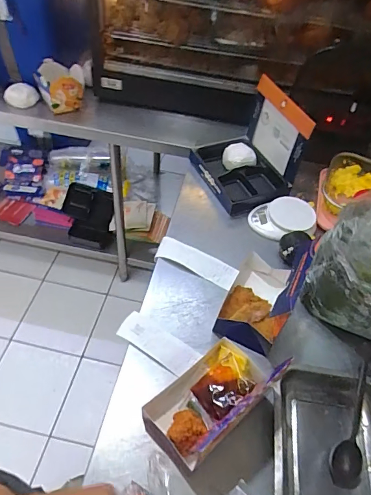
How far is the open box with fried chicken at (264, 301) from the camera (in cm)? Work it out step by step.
Edge pixels: (298, 231), (241, 346)
True size ≈ 22.8 cm
Size in the image = √((298 - 241)² + (346 - 231)²) = 128 px
Focal length ≈ 380 px
Depth = focal length · true size / size in the image = 380 · 22.8 / 128 = 67.7 cm
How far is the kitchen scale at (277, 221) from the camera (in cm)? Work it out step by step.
Edge pixels: (248, 223), (315, 213)
True size ≈ 15.8 cm
Size in the image = √((315 - 248)² + (223 - 213)²) = 68 px
Depth = focal length · true size / size in the image = 380 · 15.8 / 68 = 88.3 cm
